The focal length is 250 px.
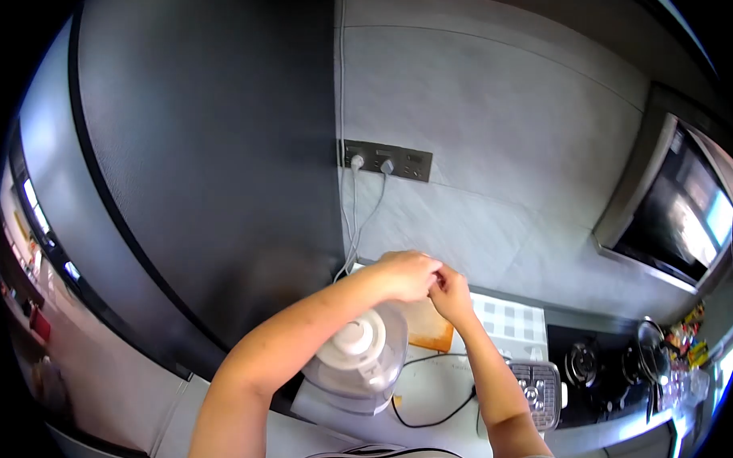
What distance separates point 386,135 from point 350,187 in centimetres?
20.3

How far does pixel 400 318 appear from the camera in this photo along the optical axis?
0.42m

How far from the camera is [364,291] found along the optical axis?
286 mm

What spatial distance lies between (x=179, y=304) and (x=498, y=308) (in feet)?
3.12

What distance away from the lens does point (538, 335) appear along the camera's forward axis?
2.261 feet

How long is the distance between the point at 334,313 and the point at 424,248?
0.58 meters

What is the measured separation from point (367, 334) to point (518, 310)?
73.4cm

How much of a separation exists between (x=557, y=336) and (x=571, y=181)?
0.63 m

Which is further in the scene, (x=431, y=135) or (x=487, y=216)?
(x=487, y=216)

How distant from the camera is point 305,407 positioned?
56.1 centimetres

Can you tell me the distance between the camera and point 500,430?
9.97 inches

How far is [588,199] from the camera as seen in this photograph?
0.47m

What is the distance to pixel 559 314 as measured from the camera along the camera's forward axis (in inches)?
28.20

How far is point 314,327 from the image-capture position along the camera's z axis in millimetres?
263

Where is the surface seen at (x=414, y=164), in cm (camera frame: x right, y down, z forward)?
(12.4, -16.8, 62.2)

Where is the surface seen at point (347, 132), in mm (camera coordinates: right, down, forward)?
(-51, -255, 619)

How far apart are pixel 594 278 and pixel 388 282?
0.88m

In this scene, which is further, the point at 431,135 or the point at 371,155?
the point at 371,155

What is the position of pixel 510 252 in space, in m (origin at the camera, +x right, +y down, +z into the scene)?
(0.459, 0.071, 0.694)

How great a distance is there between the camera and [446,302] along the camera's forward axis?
1.281 ft
